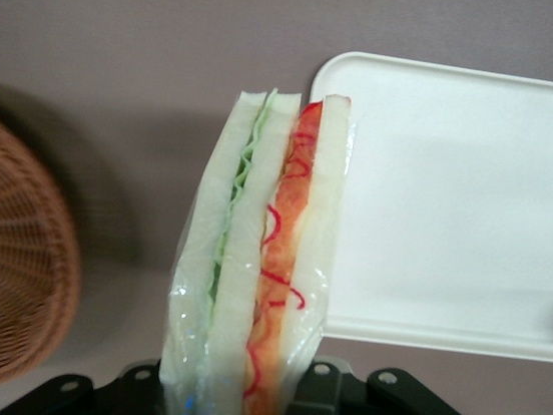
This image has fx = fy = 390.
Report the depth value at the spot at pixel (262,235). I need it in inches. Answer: about 5.1 inches
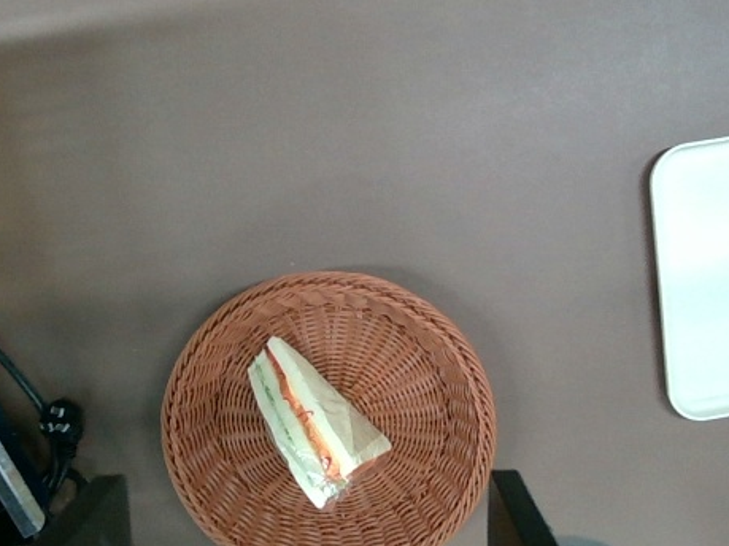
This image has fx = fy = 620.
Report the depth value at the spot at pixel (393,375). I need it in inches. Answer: about 22.4 inches
